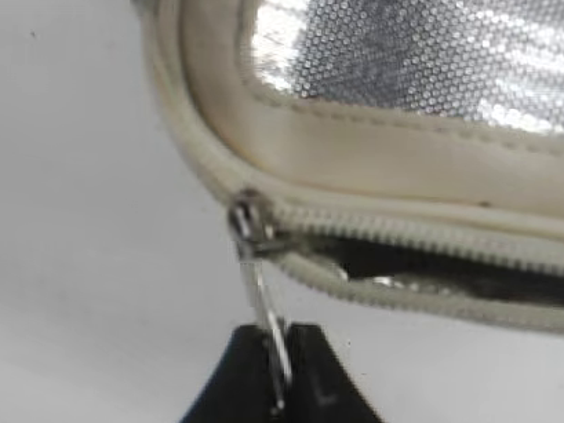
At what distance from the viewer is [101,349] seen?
29.1 cm

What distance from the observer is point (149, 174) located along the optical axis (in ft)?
0.924

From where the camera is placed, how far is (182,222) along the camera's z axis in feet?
0.923

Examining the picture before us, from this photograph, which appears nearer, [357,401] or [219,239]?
[357,401]

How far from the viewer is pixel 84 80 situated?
283 millimetres

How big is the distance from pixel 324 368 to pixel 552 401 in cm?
19.8

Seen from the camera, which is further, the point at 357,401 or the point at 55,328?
the point at 55,328

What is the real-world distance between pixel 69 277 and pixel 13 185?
0.154 ft

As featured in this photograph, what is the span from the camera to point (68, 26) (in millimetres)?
282

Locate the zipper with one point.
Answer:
(469,241)

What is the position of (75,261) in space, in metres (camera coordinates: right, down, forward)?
(-0.089, 0.021, 0.290)

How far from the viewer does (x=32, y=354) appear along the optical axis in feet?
0.971

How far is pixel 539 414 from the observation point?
26.7 centimetres

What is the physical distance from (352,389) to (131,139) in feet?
0.680

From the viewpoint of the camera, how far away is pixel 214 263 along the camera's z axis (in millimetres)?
280

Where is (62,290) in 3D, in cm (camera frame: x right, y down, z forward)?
(-9.5, 3.4, 29.1)

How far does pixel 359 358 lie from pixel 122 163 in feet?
0.415
